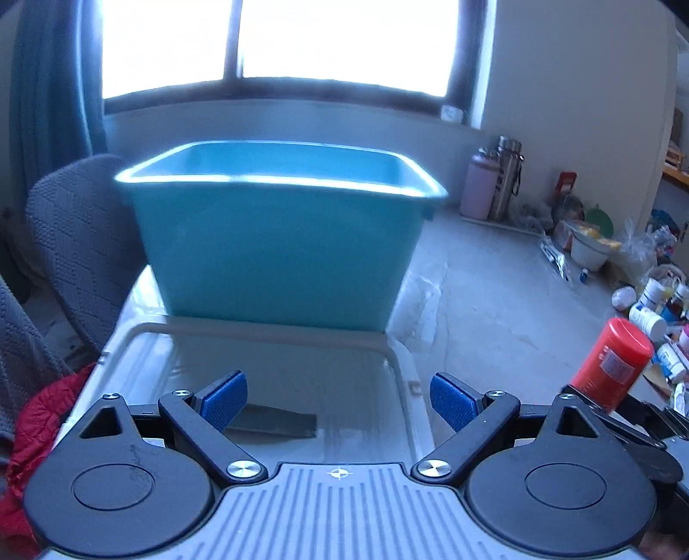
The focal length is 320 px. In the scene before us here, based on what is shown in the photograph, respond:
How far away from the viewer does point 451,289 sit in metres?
0.472

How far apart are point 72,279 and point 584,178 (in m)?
1.429

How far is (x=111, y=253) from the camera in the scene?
26.09 inches

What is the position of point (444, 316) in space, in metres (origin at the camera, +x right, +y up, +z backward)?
(0.134, -0.025, -0.413)

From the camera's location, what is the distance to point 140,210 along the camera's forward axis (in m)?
0.245

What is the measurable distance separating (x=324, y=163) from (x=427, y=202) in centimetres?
22.4

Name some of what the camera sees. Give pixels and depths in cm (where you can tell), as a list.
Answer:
- red cloth [35, 431]
- grey chair [78, 241]: 56.2 cm
- clear storage-box lid [172, 345]
- teal bin [276, 241]: 27.3 cm

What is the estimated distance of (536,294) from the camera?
495mm

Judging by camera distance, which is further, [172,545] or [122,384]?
[122,384]

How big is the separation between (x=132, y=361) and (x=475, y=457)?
0.310m

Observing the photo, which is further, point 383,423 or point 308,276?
point 308,276

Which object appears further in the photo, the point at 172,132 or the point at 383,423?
the point at 172,132

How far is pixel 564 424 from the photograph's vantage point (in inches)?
3.07

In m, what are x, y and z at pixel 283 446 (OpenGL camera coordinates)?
(-0.046, -0.114, -0.227)

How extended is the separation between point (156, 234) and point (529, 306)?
1.702ft

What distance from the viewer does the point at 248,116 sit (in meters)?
0.744

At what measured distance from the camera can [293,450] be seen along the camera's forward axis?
0.736 feet

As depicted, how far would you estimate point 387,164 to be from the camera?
0.424 meters
